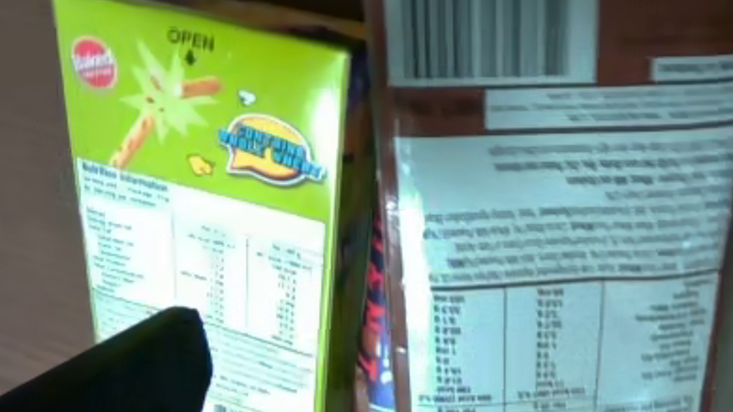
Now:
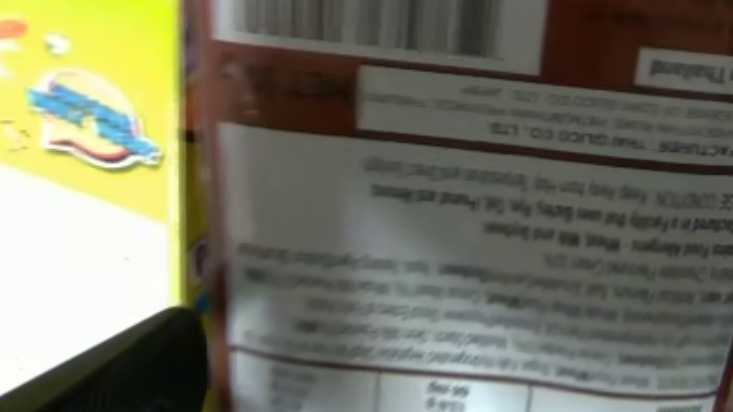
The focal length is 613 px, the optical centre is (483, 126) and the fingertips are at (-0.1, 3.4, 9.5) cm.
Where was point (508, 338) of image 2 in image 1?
[587, 251]
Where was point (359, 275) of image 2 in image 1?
[490, 223]
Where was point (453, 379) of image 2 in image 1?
[553, 284]
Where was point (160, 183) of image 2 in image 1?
[323, 193]
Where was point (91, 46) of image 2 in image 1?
[273, 98]
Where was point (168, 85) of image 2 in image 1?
[334, 123]
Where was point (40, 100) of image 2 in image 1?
[228, 138]
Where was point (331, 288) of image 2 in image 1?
[472, 235]
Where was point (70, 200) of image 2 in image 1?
[247, 210]
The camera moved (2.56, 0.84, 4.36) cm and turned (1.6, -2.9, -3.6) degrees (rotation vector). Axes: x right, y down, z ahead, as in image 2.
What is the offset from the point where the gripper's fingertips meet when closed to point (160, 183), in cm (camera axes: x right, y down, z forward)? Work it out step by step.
Match in image 1: (323, 193)
Lens distortion: small
With the camera's turn undone = (323, 193) rotated by (-1.6, 2.9, 3.6) degrees = (351, 200)
Disparity in x = 351 - 160 = 191 px
Pixels from centre = 351 - 483 = -132 px
Depth = (focal length × move right - pixels from centre × move ahead) / disparity = (613 × 2.56 - (-132) × 4.36) / 191 = (1569.28 - (-575.52)) / 191 = 2144.8 / 191 = 11.2 cm
Right of the camera = (x - centre x) × depth / focal length = (160 - 483) × 11.2 / 613 = -5.9 cm
Down from the camera = (y - centre y) × depth / focal length = (183 - 126) × 11.2 / 613 = 1.0 cm
From the fingertips = (right, down, depth) - fingertips = (-5.9, 1.0, 11.2) - (-0.1, 3.4, 9.5) = (-5.8, -2.4, 1.7) cm
Between the fingers? no
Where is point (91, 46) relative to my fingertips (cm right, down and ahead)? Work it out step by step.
Match in image 1: (273, 98)
Lens distortion: small
With the camera's turn undone = (273, 98) rotated by (-1.6, 2.9, 3.6) degrees = (309, 103)
Disparity in x = 309 - 91 = 218 px
Pixels from centre = 309 - 483 = -174 px
Depth = (focal length × move right - pixels from centre × move ahead) / disparity = (613 × 2.56 - (-174) × 4.36) / 218 = (1569.28 - (-758.64)) / 218 = 2327.92 / 218 = 10.7 cm
Right of the camera = (x - centre x) × depth / focal length = (91 - 483) × 10.7 / 613 = -6.8 cm
Down from the camera = (y - centre y) × depth / focal length = (46 - 126) × 10.7 / 613 = -1.4 cm
From the fingertips = (right, down, depth) - fingertips = (-6.8, -1.4, 10.7) - (-0.1, 3.4, 9.5) = (-6.7, -4.8, 1.2) cm
Between the fingers? no
